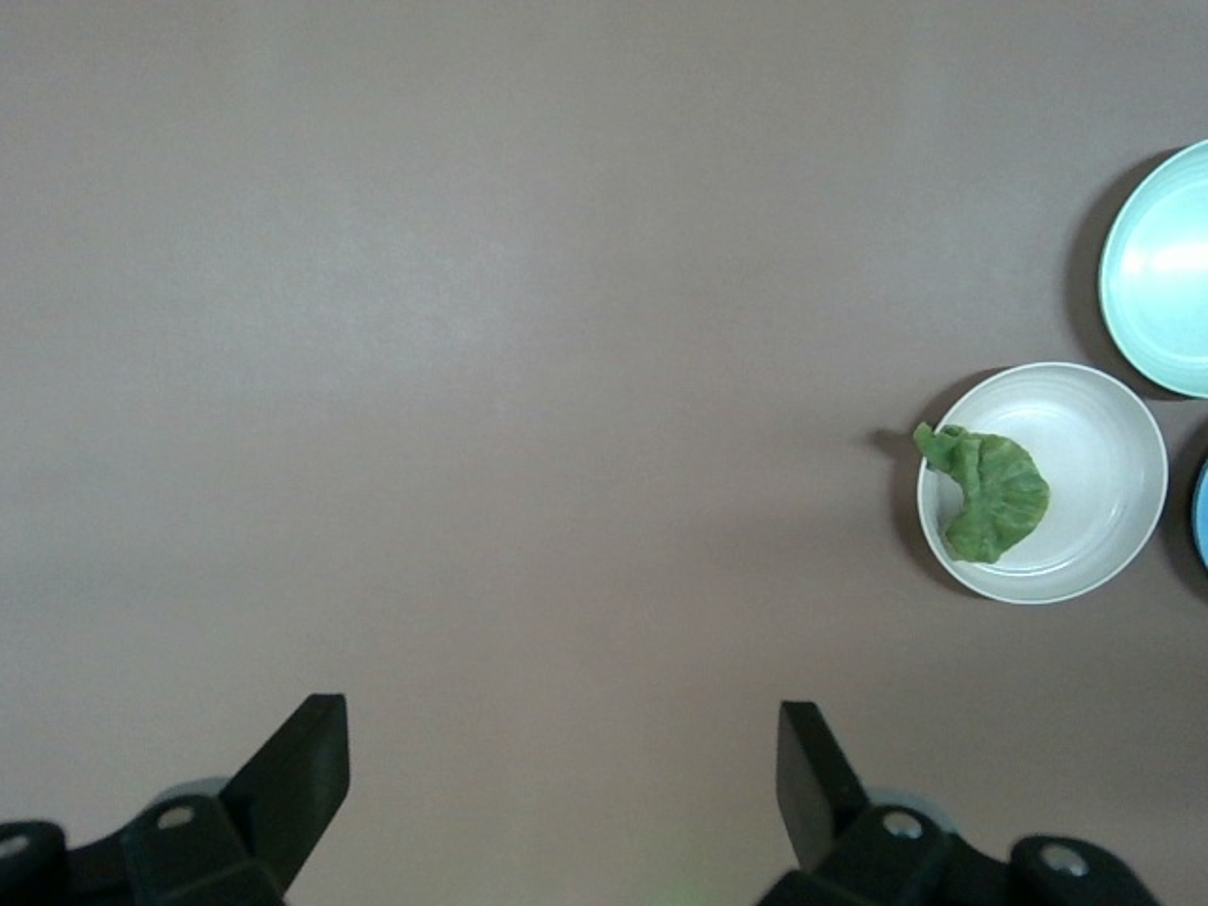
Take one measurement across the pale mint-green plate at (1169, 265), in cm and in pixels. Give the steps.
Actual span ≈ 15.7 cm
Edges: (1152, 172), (1152, 382)
Apparent span = 382 - 172 = 210 px
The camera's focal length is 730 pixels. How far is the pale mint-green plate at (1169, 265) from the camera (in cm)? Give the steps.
Distance from the camera = focal length * actual span / apparent span = 730 * 15.7 / 210 = 54.6 cm
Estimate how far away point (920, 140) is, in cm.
56.7
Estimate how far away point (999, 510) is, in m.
0.60
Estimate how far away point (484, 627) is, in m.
0.64
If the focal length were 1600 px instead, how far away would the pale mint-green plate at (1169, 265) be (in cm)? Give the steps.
Distance from the camera = focal length * actual span / apparent span = 1600 * 15.7 / 210 = 119.6 cm
